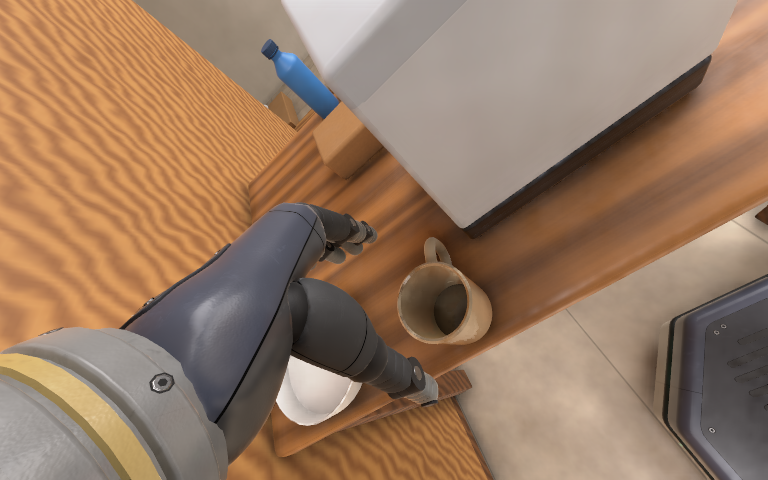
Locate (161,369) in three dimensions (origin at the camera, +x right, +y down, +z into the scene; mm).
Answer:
(-45, 26, 55)

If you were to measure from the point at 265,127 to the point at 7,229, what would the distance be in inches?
33.37

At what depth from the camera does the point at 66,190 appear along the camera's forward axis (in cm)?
37.0

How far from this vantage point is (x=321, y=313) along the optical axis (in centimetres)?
9.5

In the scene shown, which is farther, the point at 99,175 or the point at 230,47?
the point at 230,47

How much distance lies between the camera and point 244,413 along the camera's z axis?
6.6 centimetres

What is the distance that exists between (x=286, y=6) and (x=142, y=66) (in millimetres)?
747

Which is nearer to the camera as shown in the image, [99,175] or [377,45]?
[377,45]

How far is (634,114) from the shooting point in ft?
0.777

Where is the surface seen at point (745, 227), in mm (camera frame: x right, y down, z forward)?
(910, -31, 684)

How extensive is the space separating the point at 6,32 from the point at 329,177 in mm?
559

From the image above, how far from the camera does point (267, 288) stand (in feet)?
0.275

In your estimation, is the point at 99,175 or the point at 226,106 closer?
the point at 99,175

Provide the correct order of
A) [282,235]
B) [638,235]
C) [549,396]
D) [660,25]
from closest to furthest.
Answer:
[282,235], [660,25], [638,235], [549,396]

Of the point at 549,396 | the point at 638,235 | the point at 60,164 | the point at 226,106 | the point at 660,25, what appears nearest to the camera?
the point at 660,25

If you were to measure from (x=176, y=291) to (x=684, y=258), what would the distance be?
107.9 cm

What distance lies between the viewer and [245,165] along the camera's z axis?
763 mm

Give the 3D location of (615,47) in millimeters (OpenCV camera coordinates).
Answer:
(149, -124, 175)

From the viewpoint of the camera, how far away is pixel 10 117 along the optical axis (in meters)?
0.370

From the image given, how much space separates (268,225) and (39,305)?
1.198 feet

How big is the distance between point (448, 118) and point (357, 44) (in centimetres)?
7.2

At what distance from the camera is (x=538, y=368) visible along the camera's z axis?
822mm

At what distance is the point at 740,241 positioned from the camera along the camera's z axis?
68.1cm
